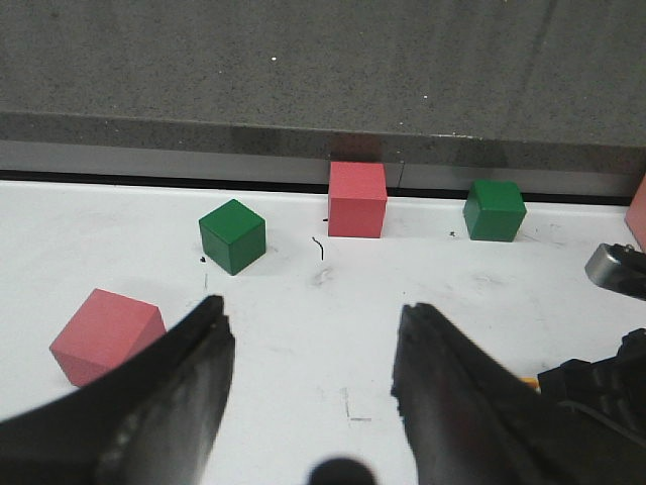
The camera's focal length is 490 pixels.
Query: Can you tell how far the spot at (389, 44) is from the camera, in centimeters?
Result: 68.4 centimeters
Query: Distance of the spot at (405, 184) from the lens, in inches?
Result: 23.8 inches
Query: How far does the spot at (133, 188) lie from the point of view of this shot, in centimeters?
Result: 59.3 centimeters
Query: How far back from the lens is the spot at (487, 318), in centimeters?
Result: 48.8 centimeters
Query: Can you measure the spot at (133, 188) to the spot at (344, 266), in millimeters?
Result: 272 millimeters
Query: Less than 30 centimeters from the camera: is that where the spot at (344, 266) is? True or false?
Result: False
